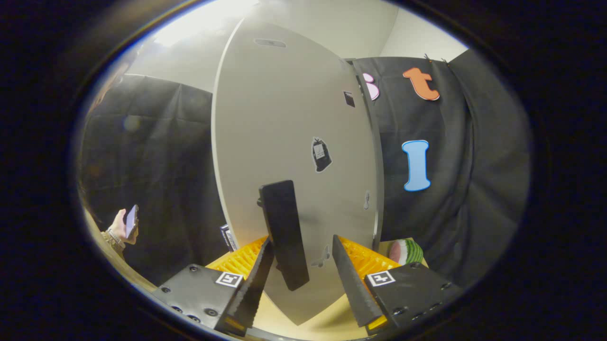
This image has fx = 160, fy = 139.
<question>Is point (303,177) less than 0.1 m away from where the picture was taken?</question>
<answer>no</answer>
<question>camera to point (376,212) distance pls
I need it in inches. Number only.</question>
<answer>15.4</answer>
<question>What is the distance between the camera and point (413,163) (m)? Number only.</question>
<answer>0.668</answer>
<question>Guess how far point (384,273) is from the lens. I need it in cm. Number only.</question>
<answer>6.3</answer>
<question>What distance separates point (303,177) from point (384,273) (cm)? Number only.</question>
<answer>14.4</answer>
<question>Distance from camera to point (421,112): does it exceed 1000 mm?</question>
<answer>no</answer>
